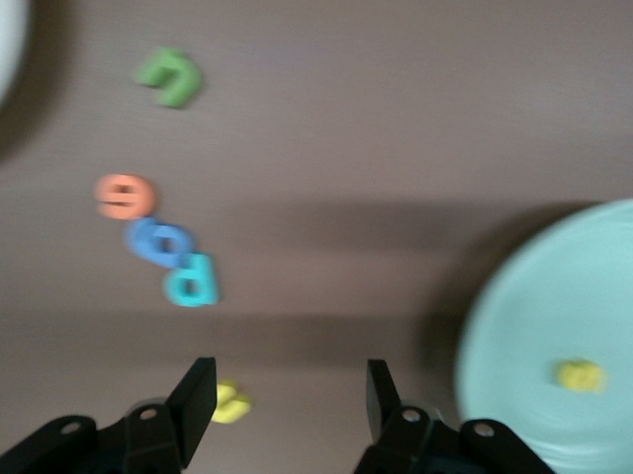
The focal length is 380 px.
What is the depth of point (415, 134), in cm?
21.9
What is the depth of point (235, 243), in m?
0.23
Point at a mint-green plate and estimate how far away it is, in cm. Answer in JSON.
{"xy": [555, 306], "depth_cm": 23.6}
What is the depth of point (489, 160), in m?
0.22
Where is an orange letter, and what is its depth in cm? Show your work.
Position in the image: (126, 197)
Edges: (125, 175), (125, 219)
Span in the image = 219 - 175 = 44 px
Real span ≈ 2.5 cm
Distance = focal length · real span / span in the image = 380 · 2.5 / 44 = 21.6 cm
